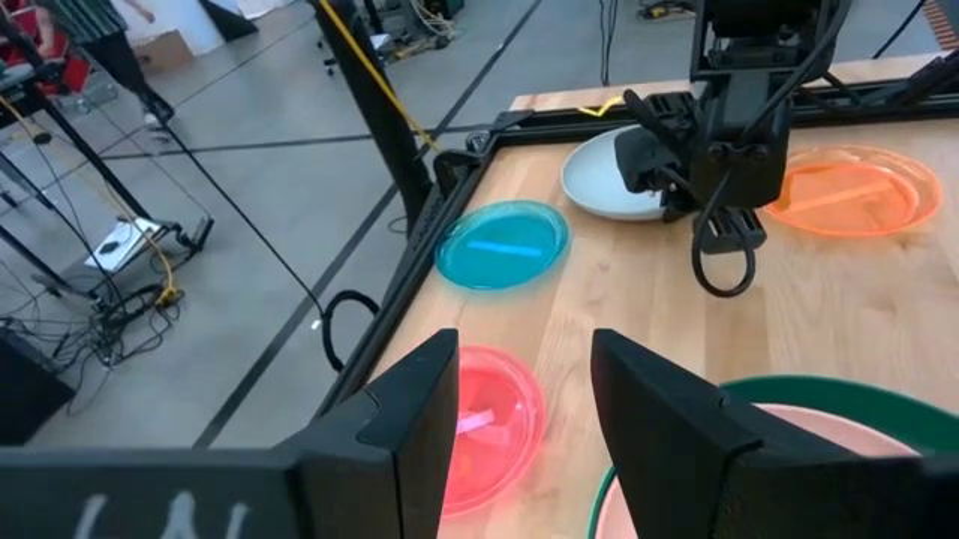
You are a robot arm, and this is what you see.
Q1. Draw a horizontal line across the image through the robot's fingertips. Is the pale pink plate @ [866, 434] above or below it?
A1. below

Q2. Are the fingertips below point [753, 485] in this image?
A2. no

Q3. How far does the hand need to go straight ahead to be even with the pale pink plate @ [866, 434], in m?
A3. 0.137

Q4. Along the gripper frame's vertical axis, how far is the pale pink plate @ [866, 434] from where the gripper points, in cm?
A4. down by 13.0

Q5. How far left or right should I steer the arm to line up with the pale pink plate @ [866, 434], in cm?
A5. right by 21.4

